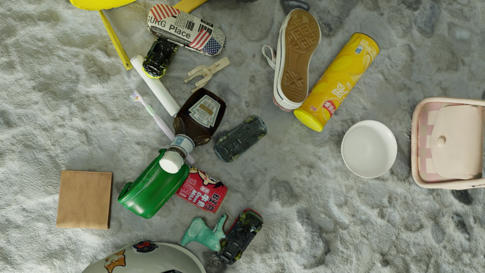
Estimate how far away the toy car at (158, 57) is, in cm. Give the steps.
Edges: (168, 41), (148, 76)
Real span across the line of sight ≈ 8.2 cm
Span in pixels = √((168 - 148)² + (76 - 41)²) = 40 px
Focal length ≈ 350 px
Distance from the camera = focal length · real span / span in pixels = 350 · 8.2 / 40 = 71.7 cm
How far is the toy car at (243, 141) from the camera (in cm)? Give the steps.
Edges: (217, 156), (263, 121)
Real span across the line of sight ≈ 12.0 cm
Span in pixels = √((263 - 217)² + (156 - 121)²) = 58 px
Distance from the camera = focal length · real span / span in pixels = 350 · 12.0 / 58 = 72.4 cm
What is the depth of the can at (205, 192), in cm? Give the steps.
Edges: (184, 181), (222, 202)
Real span across the line of sight ≈ 8.8 cm
Span in pixels = √((222 - 184)² + (202 - 181)²) = 43 px
Distance from the camera = focal length · real span / span in pixels = 350 · 8.8 / 43 = 71.6 cm
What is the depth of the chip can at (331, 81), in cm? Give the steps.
Edges: (369, 36), (305, 125)
Real span across the line of sight ≈ 22.9 cm
Span in pixels = √((369 - 305)² + (125 - 36)²) = 110 px
Distance from the camera = focal length · real span / span in pixels = 350 · 22.9 / 110 = 72.9 cm
